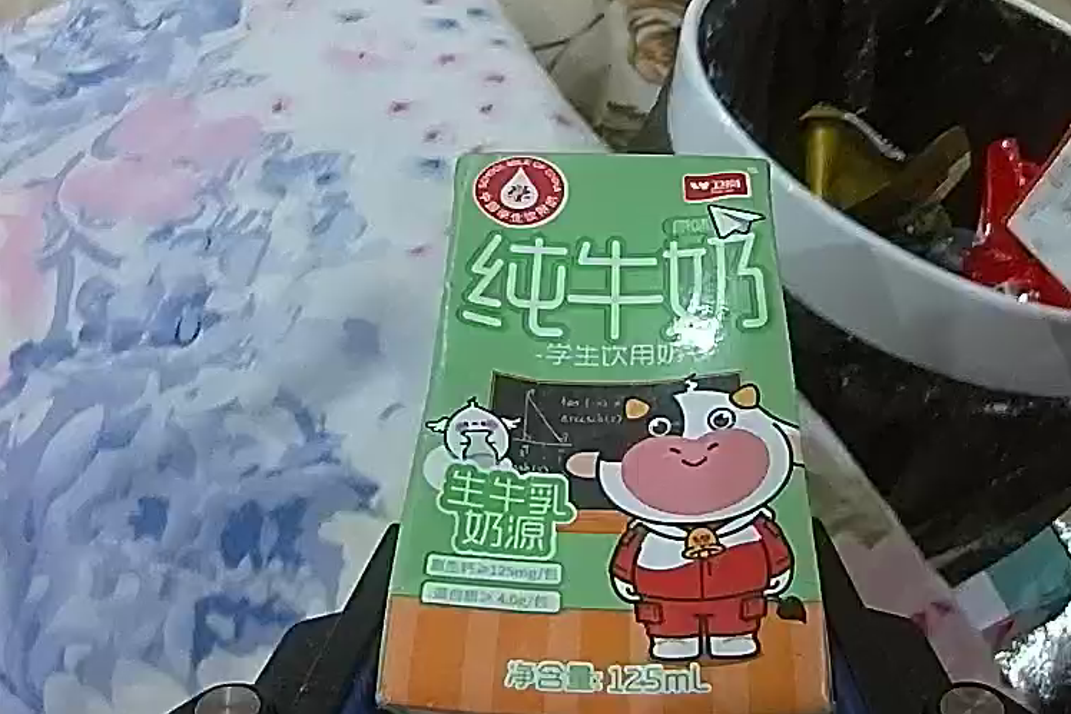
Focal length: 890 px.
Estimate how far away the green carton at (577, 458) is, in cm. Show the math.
Actual size ≈ 4.4 cm
Opposite edges: (417, 449), (803, 471)
Size in the image = √((803 − 417)² + (471 − 449)²) = 387 px
Distance from the camera = focal length × actual size / size in the image = 890 × 4.4 / 387 = 10.1 cm
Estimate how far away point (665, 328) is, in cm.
11.2
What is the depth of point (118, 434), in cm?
19.5
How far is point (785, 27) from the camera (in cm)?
32.9
